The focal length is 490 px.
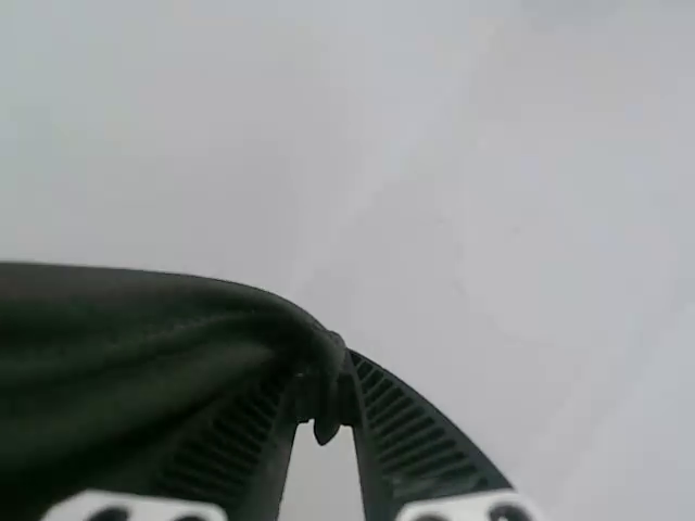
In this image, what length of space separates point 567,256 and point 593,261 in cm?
2.0

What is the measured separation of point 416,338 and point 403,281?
0.131 feet

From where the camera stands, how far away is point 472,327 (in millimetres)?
340

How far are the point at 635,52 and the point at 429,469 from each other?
372 millimetres

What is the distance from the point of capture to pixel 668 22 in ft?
1.156

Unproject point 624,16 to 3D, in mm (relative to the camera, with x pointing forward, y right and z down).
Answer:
(349, 190, -174)

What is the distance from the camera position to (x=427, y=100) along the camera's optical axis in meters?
0.336

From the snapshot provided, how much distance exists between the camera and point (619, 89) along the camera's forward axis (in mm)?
350

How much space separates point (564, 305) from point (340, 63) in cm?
22.8

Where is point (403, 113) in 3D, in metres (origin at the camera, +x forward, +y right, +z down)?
(0.335, 0.030, -0.101)

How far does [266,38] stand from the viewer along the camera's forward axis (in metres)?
0.325

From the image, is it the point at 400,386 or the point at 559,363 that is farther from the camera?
the point at 559,363

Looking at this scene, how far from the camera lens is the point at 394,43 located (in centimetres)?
33.4

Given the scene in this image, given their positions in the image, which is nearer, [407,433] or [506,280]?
[407,433]

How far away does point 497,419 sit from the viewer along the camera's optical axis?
34.3 centimetres

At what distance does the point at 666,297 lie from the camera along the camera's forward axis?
35.4 centimetres

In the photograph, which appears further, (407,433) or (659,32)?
(659,32)

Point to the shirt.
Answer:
(130, 338)
